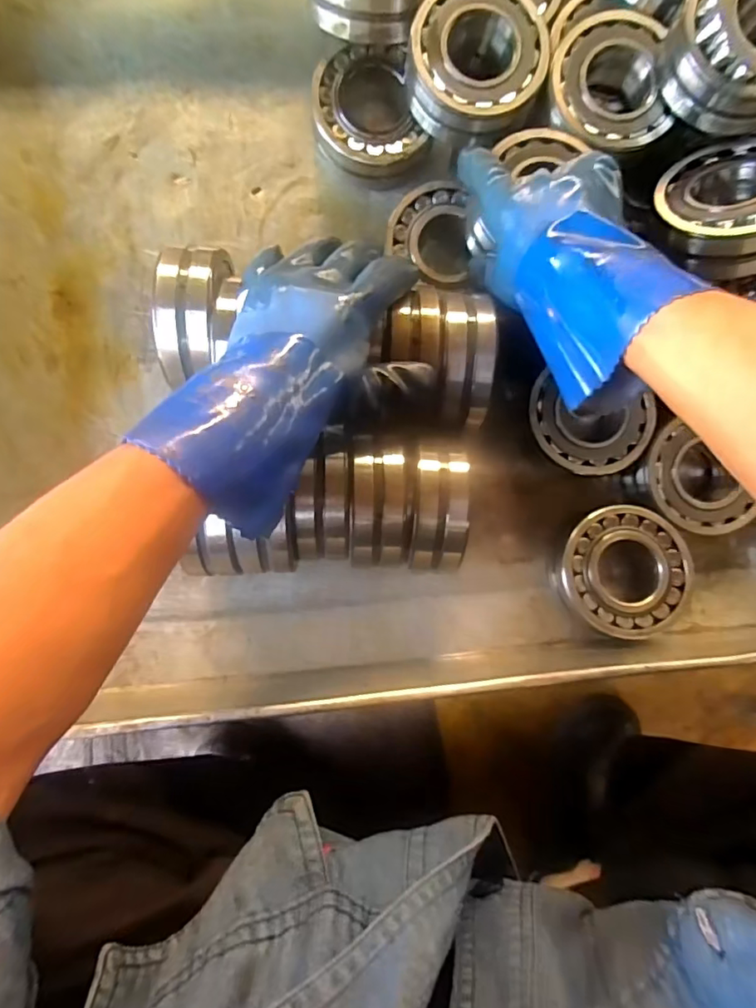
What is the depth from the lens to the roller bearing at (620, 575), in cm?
48.1
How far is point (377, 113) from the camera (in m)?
0.469
